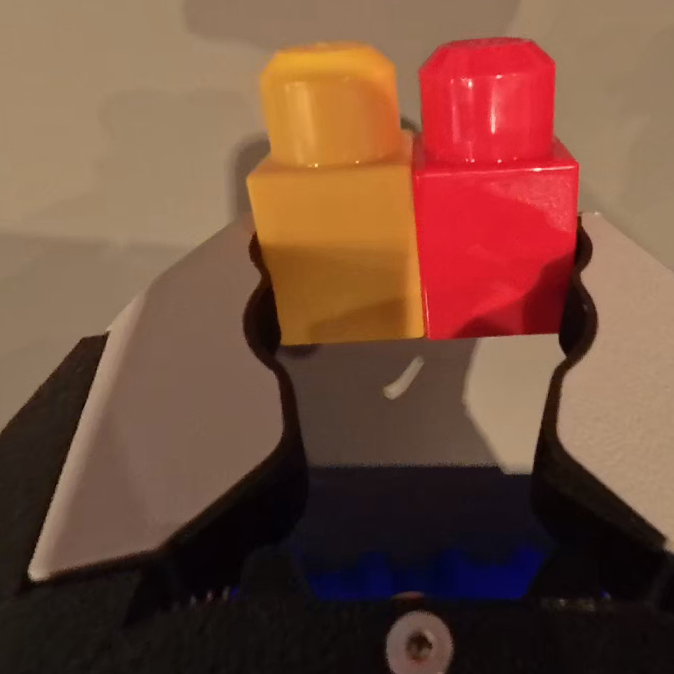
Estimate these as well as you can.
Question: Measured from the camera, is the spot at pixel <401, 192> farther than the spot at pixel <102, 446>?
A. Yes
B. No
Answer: A.

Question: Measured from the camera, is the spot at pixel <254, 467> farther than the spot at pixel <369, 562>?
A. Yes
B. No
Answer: B.

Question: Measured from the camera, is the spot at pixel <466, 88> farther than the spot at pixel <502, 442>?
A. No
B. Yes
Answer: A.

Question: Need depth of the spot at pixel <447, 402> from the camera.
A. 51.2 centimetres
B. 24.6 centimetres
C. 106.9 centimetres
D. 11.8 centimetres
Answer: B.

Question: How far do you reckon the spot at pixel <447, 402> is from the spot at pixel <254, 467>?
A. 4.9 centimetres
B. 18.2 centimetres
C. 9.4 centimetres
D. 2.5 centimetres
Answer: B.

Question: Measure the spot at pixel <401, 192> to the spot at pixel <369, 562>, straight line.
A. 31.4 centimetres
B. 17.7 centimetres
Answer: B.

